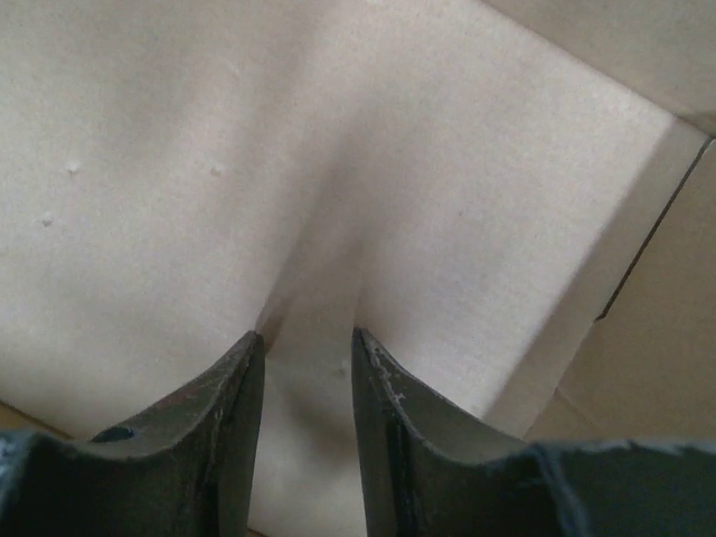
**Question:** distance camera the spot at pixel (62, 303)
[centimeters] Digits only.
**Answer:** 14.6

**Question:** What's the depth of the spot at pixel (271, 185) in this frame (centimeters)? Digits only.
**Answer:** 14.3

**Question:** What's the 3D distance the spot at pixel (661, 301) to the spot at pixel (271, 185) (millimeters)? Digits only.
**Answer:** 112

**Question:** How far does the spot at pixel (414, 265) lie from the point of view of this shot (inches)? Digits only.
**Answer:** 5.9

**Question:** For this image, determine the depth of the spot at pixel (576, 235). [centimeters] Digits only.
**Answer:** 15.0

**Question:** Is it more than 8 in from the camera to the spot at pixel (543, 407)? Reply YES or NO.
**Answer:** NO

